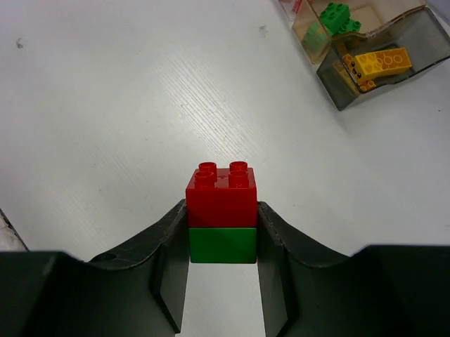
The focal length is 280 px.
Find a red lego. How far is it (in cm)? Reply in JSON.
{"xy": [221, 194], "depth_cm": 12.2}
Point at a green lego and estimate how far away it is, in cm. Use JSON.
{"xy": [314, 40], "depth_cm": 38.7}
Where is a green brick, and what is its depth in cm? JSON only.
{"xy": [213, 245], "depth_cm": 12.9}
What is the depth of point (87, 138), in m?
0.37
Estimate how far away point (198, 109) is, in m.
0.39
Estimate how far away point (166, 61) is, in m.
0.40
